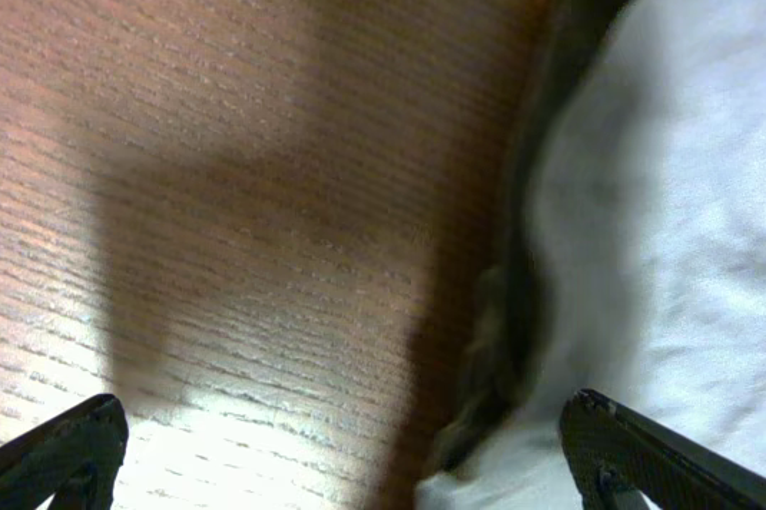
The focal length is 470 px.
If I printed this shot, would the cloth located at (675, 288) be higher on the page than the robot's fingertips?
Yes.
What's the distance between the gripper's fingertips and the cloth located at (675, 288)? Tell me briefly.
My estimate: 12.0 cm.
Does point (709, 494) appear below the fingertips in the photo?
Yes.
